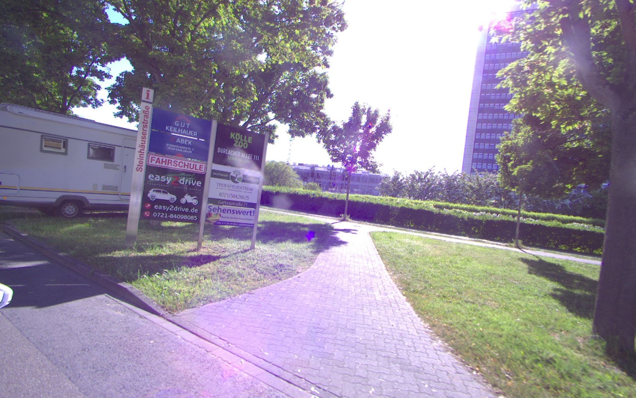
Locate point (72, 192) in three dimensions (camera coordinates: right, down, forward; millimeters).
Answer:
(-7303, -435, 9650)

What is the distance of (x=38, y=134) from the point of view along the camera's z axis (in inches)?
349

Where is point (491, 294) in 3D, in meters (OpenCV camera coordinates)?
(3.47, 1.68, 6.61)

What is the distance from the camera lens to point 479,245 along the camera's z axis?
15.9 metres

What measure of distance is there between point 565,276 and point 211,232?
11504 millimetres

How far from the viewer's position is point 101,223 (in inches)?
378

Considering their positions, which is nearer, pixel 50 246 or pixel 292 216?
pixel 50 246

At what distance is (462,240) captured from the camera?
60.2ft

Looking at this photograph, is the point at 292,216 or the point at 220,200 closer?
the point at 220,200

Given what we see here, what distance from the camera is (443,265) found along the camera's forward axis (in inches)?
378

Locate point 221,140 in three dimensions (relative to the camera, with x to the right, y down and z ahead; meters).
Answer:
(-2.24, -1.49, 7.48)

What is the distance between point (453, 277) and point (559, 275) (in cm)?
516

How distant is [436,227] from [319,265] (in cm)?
1739

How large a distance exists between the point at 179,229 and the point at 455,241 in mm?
13643

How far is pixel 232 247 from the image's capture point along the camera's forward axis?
8128 mm

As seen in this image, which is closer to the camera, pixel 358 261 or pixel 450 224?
pixel 358 261

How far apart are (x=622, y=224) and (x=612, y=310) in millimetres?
1015

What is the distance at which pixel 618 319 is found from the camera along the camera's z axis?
12.8ft

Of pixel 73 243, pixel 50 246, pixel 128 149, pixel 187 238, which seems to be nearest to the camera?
pixel 50 246

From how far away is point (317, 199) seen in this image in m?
26.7

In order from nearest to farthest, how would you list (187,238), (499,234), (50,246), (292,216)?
(50,246)
(187,238)
(292,216)
(499,234)

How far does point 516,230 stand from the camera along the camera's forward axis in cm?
2093

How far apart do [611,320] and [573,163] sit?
7571mm
